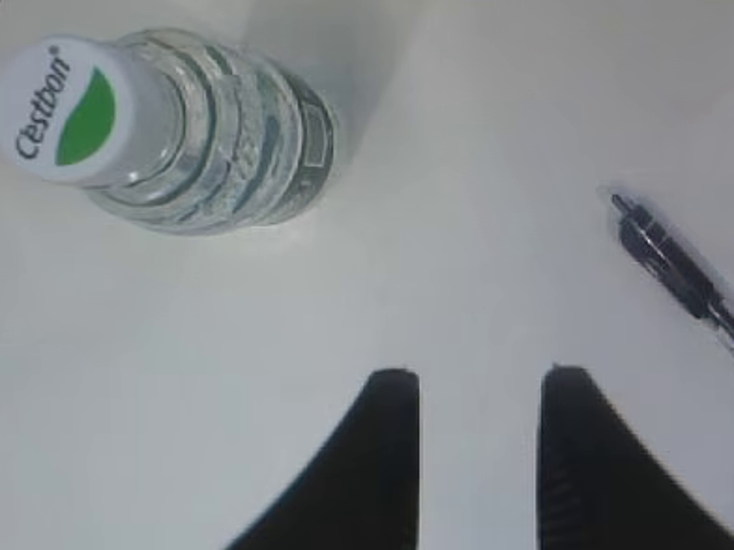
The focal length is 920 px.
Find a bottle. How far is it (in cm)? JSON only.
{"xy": [184, 135], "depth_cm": 21.6}
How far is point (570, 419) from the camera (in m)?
0.102
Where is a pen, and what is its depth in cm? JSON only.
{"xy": [650, 244], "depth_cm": 35.6}
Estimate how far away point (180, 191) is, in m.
0.228
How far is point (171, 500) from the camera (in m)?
0.375
